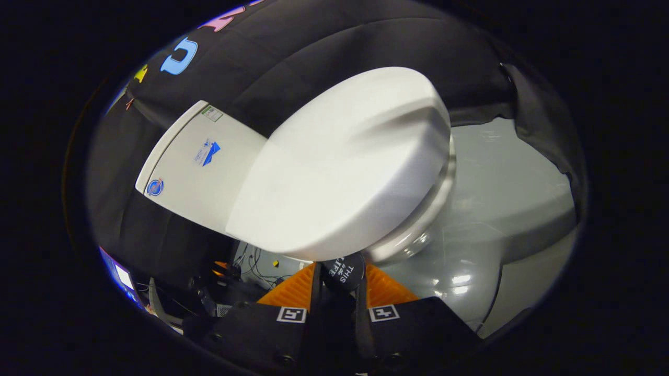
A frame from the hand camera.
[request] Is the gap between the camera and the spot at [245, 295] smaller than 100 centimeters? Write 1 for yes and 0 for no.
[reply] 1
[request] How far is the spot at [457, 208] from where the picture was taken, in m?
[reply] 0.330 meters.
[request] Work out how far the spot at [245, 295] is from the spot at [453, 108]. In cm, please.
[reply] 120.7 centimeters.
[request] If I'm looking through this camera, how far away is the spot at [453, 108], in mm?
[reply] 424 millimeters.
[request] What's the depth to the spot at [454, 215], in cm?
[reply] 32.9 centimeters.
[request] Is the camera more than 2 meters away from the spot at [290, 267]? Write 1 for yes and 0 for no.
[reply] 0
